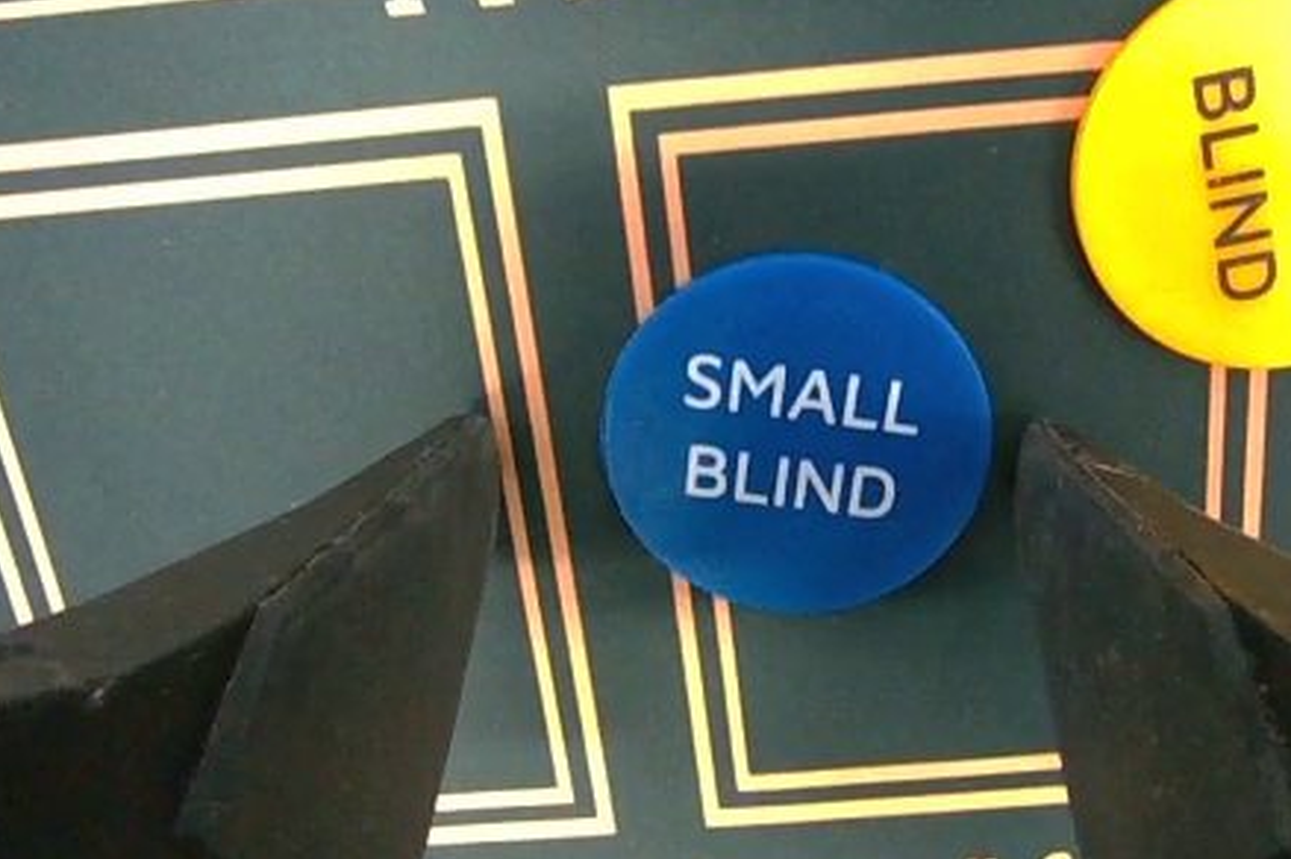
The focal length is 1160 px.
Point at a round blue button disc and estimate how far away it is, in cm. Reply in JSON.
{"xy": [795, 410], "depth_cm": 14.3}
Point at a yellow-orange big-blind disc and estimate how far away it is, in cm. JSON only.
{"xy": [1286, 136], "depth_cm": 13.3}
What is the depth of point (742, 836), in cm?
16.9
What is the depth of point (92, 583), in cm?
15.8
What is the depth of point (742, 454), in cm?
14.5
